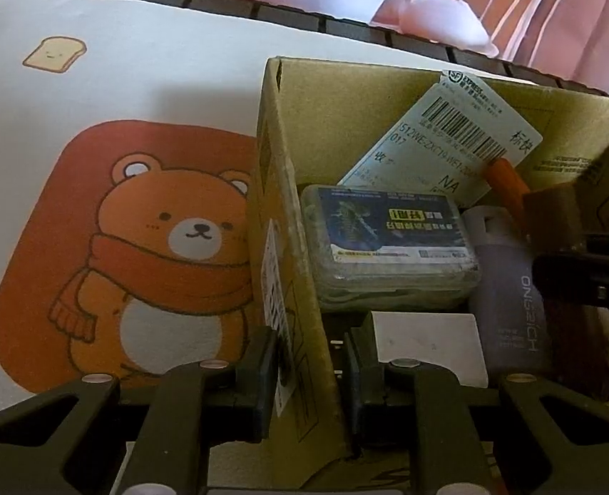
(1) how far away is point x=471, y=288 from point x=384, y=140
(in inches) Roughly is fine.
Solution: distance from point x=384, y=140 to point x=471, y=288 is roughly 3 in
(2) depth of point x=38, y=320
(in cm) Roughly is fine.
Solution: Seen from the camera, point x=38, y=320 lies at a depth of 22 cm.
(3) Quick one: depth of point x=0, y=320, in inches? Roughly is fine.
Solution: Point x=0, y=320 appears at a camera distance of 8 in.
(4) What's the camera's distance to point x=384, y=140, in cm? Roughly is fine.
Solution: The distance between the lens and point x=384, y=140 is 23 cm.
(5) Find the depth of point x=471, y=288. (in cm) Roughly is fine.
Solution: From where the picture was taken, point x=471, y=288 is about 21 cm away.
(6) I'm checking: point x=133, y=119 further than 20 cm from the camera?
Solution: Yes.
